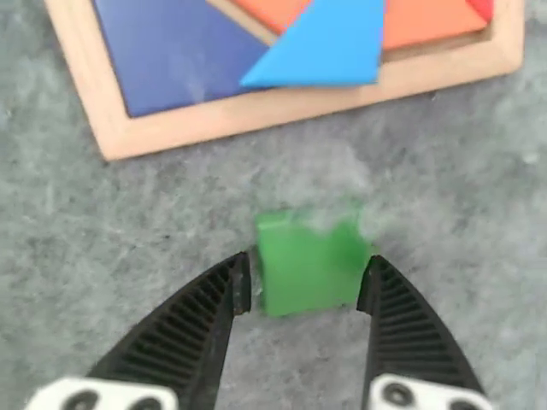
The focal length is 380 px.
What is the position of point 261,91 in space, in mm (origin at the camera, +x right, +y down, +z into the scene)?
(-6, -30, 103)

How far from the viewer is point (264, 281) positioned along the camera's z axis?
123 mm

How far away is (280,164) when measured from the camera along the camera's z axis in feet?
0.390

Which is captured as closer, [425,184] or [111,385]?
[111,385]

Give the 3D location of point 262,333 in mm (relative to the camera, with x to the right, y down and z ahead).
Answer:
(-7, 47, 140)

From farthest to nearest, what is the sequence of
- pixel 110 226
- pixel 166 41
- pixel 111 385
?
pixel 110 226 → pixel 166 41 → pixel 111 385

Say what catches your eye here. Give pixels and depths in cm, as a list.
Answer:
- green square (309, 260): 12.3 cm
- light blue triangle (329, 43): 9.3 cm

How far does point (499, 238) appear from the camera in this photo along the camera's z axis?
0.461 ft

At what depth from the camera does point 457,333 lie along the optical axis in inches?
6.13

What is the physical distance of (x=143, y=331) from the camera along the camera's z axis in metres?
0.089

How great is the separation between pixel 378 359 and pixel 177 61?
0.086 m

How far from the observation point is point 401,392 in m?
0.074

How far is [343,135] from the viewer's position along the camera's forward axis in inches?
4.69

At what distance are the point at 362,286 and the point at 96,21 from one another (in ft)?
0.327

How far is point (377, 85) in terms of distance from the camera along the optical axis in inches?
4.22

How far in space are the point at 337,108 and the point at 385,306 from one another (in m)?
0.055

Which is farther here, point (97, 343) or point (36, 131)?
point (97, 343)

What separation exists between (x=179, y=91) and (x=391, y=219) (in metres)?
0.079
